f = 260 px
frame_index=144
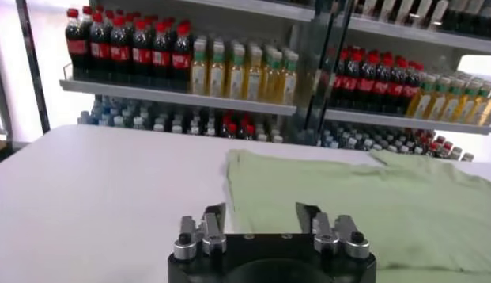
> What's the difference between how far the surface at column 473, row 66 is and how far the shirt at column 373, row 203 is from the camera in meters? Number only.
1.080
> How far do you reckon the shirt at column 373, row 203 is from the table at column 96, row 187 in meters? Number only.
0.405
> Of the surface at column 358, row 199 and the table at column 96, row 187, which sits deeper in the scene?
surface at column 358, row 199
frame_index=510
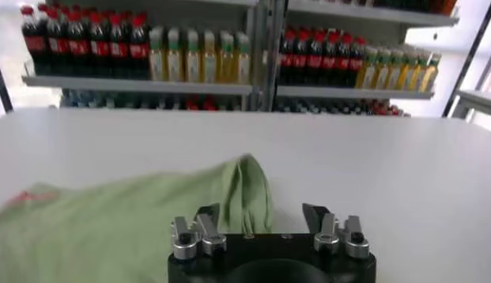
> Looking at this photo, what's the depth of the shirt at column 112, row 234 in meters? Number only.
0.282
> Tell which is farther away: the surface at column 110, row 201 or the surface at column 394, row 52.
surface at column 394, row 52
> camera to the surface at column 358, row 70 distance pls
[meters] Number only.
1.250
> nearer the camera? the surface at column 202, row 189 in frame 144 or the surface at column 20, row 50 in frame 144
surface at column 202, row 189 in frame 144
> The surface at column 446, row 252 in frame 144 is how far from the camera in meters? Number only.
0.330
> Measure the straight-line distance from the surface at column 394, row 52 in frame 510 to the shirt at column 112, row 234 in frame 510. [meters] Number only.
1.406
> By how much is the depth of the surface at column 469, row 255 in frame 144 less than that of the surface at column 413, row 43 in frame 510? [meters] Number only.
1.276
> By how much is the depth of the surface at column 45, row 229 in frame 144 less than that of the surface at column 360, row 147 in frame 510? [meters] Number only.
0.267
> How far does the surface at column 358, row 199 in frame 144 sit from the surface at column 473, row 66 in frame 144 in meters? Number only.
1.644
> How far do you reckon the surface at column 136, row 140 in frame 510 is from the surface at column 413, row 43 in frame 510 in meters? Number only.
1.783
